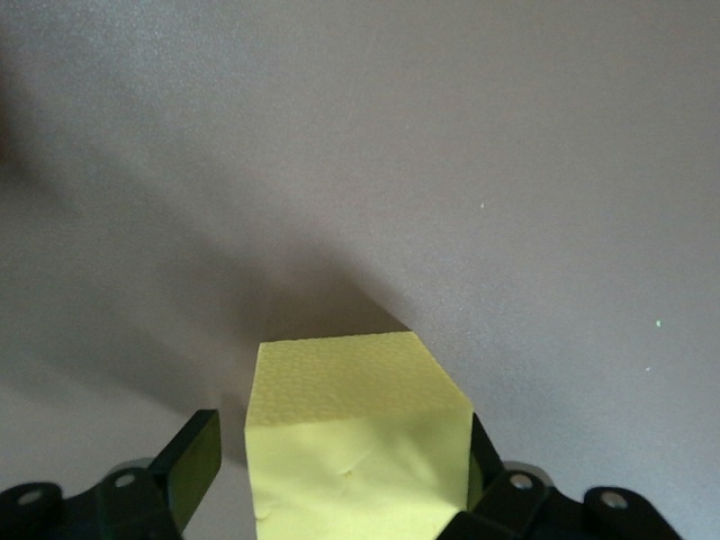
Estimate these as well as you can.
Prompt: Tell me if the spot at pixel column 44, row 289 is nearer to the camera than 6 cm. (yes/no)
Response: no

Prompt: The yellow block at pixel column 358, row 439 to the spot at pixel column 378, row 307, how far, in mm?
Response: 66 mm

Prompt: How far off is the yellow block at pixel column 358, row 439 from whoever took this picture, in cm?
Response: 11 cm

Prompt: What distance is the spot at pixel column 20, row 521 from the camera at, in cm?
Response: 9 cm

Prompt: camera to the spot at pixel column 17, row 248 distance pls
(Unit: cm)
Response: 14 cm

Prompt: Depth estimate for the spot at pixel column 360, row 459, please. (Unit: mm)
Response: 113 mm

